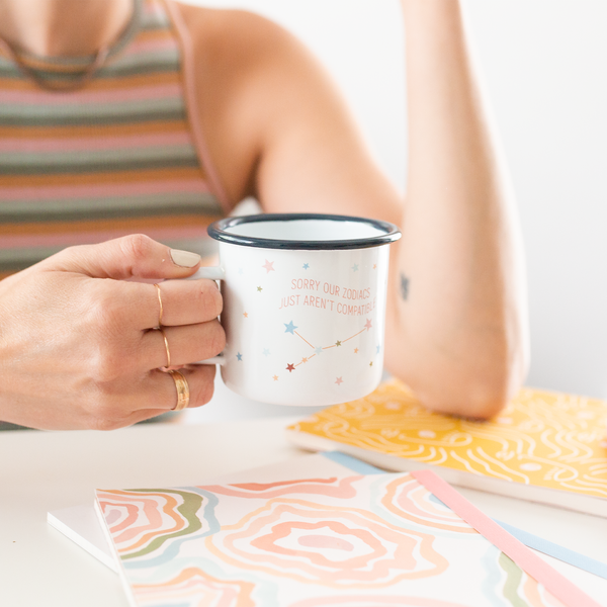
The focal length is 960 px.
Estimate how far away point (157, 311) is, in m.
0.44
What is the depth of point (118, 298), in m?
0.43
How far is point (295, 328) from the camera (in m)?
0.42
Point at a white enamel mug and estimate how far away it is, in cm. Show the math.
Location: (302, 305)
Opposite edges: (300, 213), (302, 404)
Apparent size = √((302 − 300)² + (404 − 213)²) = 191 px
Real size ≈ 8.5 cm
Distance from the camera = focal length × real size ÷ apparent size = 960 × 8.5 ÷ 191 = 42.7 cm
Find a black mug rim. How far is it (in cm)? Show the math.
Location: (301, 245)
Opposite edges: (208, 231), (401, 235)
Apparent size = √((401 − 208)² + (235 − 231)²) = 193 px
Real size ≈ 8.6 cm
Distance from the camera = focal length × real size ÷ apparent size = 960 × 8.6 ÷ 193 = 42.8 cm
